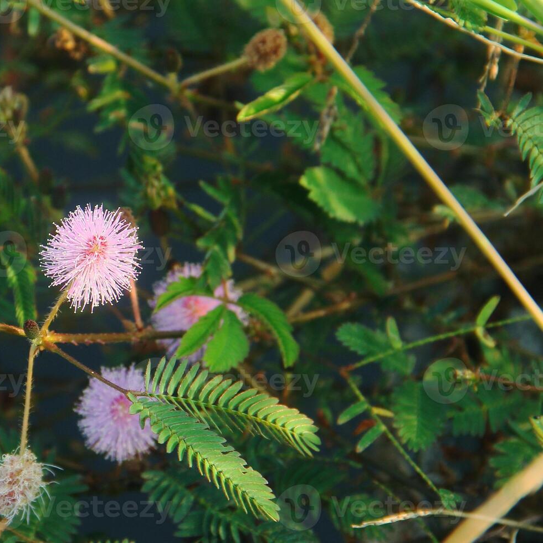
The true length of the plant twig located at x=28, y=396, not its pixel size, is 21 millimeters.
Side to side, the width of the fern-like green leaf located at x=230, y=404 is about 9 millimeters.
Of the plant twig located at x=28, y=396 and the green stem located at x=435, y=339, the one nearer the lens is the plant twig.
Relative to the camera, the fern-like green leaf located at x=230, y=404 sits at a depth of 197 millimeters.
